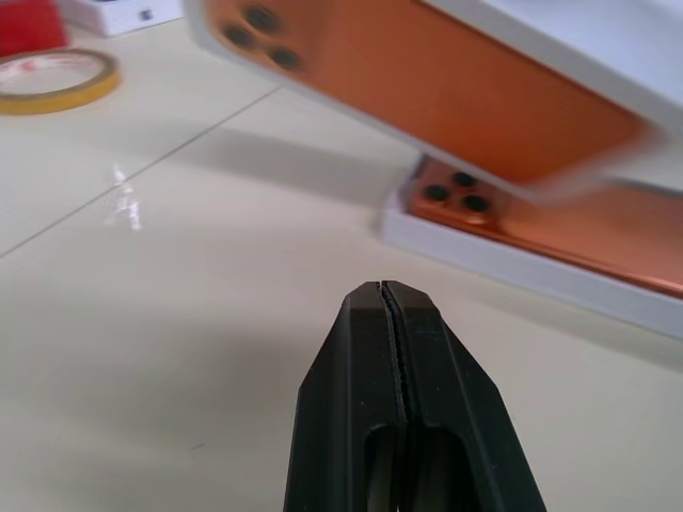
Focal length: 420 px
Prompt: Let me know the depth of the white box near (x=502, y=268). Give it in millimeters. Return JSON.
Response: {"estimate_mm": 203}

Prompt: Checking: how far is the surface at (x=435, y=195) from the white box near (x=502, y=268) in millimeters? Return JSON.
Response: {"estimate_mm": 48}

Prompt: Any idea how far the surface at (x=608, y=314) is from the surface at (x=596, y=346) in millimeters? Return JSON.
Response: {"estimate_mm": 21}

Prompt: I'd like to know which is nearer the camera: the surface at (x=411, y=493) or the surface at (x=596, y=346). Return JSON.
Response: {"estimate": "surface at (x=411, y=493)"}

Prompt: Report the point-to-point distance between the surface at (x=411, y=493) and the surface at (x=222, y=116). Give it in millimeters. Return JSON.
Response: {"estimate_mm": 301}

Prompt: What's the z-distance of the surface at (x=608, y=314) from the camera in millimeters? Return JSON.
Response: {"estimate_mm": 188}

